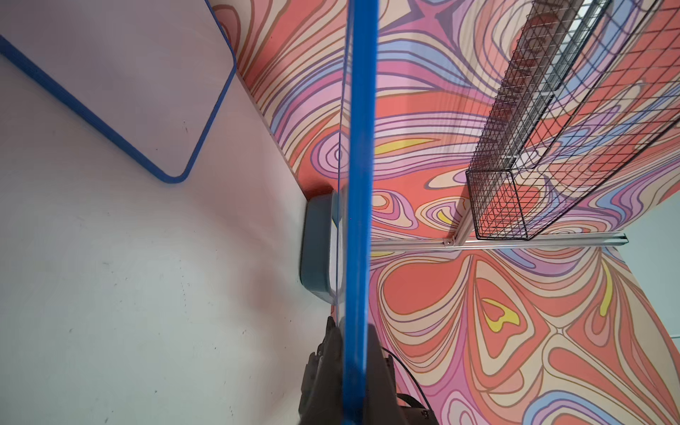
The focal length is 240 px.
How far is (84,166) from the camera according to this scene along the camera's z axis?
0.16m

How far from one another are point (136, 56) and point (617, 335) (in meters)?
1.12

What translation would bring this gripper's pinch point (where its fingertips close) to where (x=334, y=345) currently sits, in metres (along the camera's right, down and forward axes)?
(-0.002, -0.007, -0.014)

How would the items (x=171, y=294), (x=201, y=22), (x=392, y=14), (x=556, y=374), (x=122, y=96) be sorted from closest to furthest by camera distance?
(x=122, y=96), (x=171, y=294), (x=201, y=22), (x=392, y=14), (x=556, y=374)

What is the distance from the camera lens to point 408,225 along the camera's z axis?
0.80 m

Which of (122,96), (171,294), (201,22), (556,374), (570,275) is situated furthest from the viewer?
(570,275)

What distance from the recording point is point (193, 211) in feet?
0.82

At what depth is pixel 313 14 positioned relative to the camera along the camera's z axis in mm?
322

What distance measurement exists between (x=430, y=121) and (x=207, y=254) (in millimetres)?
430

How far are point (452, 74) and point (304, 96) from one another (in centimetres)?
24.9

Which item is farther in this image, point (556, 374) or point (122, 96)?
point (556, 374)

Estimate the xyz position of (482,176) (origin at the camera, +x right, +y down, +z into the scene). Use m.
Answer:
(0.303, -0.066, 0.510)

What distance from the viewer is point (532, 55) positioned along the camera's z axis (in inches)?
13.63

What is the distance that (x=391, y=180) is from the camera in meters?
0.61

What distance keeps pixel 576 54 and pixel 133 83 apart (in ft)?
1.65

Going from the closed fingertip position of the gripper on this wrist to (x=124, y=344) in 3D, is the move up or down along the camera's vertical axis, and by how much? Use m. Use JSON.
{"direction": "down", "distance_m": 0.045}

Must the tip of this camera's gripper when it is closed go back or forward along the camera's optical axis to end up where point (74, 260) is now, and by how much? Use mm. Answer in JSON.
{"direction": "forward", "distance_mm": 58}

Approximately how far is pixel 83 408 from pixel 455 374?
788mm

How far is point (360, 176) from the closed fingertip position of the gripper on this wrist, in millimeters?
71

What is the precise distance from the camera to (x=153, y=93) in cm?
21.2

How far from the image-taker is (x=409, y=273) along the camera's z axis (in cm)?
84.1

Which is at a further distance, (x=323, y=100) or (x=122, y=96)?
(x=323, y=100)

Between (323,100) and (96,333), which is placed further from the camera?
(323,100)

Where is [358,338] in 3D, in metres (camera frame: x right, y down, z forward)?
(0.004, 0.031, 0.061)

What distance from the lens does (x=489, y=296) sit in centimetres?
75.6

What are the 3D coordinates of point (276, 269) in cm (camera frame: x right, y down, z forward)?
(-11.6, 10.1, 42.6)

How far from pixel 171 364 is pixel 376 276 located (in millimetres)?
710
